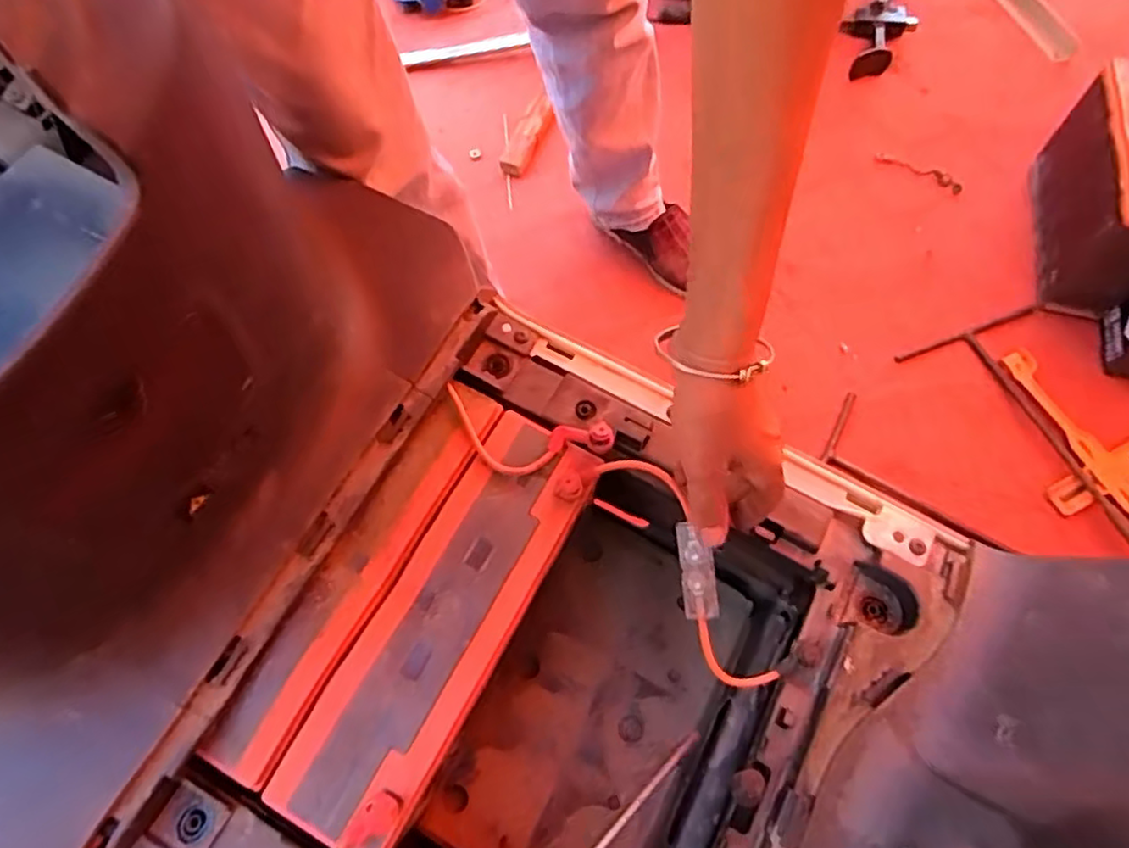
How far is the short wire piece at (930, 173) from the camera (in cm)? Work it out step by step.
Edges: (879, 154), (963, 189)
Actual size ≈ 13.5 cm
Size in the image = sqrt((963 - 879)^2 + (189 - 154)^2) = 91 px
Focal length ≈ 680 px
Depth = focal length * actual size / size in the image = 680 * 13.5 / 91 = 100.9 cm
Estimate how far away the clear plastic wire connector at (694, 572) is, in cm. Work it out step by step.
Edges: (688, 523), (699, 620)
Actual size ≈ 5.7 cm
Size in the image = sqrt((699 - 688)^2 + (620 - 523)^2) = 98 px
Depth = focal length * actual size / size in the image = 680 * 5.7 / 98 = 39.6 cm
